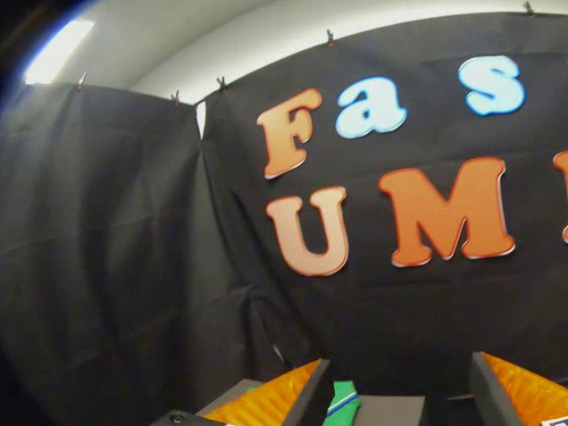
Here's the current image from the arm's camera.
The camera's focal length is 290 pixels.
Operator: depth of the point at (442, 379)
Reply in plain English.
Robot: The point at (442, 379) sits about 82.3 cm away.
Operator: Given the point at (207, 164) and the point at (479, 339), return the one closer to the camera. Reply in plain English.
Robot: The closer one is the point at (479, 339).
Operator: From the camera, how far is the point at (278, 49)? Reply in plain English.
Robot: The depth is 137.3 cm.
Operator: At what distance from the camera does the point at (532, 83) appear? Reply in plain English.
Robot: 62.7 cm.
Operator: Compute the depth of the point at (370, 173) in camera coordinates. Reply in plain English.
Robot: Somewhere near 96.0 cm.
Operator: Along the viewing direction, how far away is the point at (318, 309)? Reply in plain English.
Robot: I'd estimate 114.7 cm.
